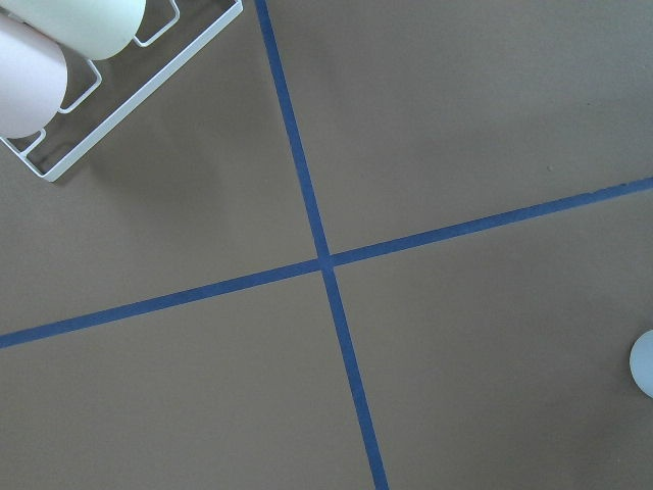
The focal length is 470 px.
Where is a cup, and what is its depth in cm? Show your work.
Position in the image: (33, 61)
Edges: (33, 29), (33, 133)
Size in pixels = 133 − 29 = 104 px
Physical size ≈ 6.5 cm
Distance from the camera = focal length × physical size ÷ size in pixels = 470 × 6.5 ÷ 104 = 29.4 cm
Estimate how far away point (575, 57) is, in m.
0.423
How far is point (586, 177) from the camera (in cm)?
40.7
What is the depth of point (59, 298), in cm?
38.0
